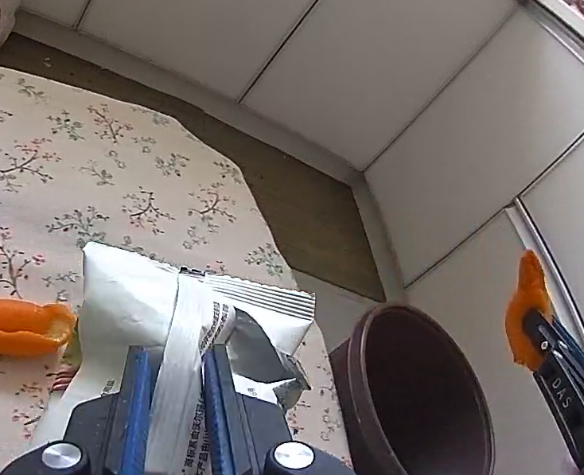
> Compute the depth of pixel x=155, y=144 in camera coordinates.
51.8 cm
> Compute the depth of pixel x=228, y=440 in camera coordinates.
8.5 cm
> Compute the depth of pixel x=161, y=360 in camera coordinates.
12.3 cm
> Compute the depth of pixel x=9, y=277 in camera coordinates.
31.0 cm
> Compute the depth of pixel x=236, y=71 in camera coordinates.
104.6 cm
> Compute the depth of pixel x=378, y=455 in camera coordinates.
41.7 cm
